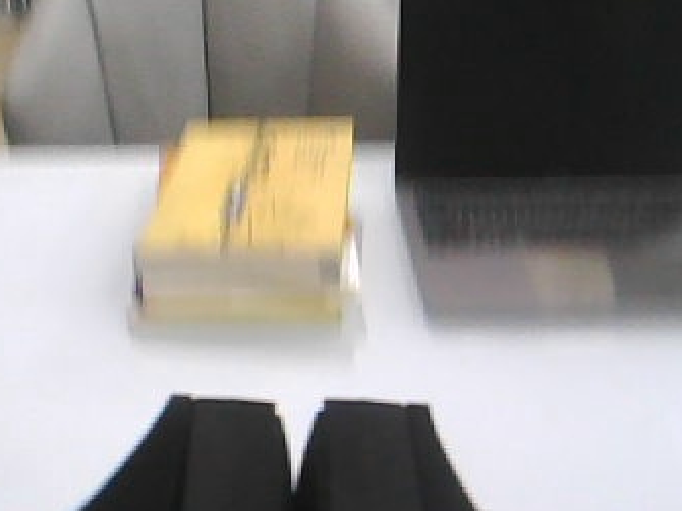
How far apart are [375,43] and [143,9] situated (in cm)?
28.1

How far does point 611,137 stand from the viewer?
89.9 cm

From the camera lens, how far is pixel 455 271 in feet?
2.539

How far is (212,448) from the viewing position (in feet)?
0.342

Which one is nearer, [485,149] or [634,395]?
[634,395]

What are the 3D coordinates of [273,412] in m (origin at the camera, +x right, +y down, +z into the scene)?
(-0.008, 0.018, 0.114)

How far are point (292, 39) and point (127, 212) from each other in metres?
0.428

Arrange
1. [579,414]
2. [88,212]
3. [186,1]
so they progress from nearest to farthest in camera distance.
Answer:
1. [579,414]
2. [88,212]
3. [186,1]

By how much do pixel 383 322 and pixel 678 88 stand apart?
0.362 m

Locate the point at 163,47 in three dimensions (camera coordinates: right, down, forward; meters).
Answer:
(-0.215, -0.252, 1.200)

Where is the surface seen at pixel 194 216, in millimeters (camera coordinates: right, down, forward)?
(-108, -29, 732)

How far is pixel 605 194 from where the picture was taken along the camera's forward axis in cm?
89.5

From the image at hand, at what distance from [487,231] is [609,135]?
16.0 centimetres

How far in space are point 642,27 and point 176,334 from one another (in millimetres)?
473

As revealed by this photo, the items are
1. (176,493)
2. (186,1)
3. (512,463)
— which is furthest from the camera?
(186,1)

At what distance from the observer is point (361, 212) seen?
0.874 meters

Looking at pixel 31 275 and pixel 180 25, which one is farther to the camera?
pixel 180 25

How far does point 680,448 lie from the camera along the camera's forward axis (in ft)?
2.056

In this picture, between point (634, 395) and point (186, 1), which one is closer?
point (634, 395)

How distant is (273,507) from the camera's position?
95 millimetres

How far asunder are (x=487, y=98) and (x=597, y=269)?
0.613ft

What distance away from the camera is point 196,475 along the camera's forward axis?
0.323ft

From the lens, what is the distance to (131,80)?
118.9cm
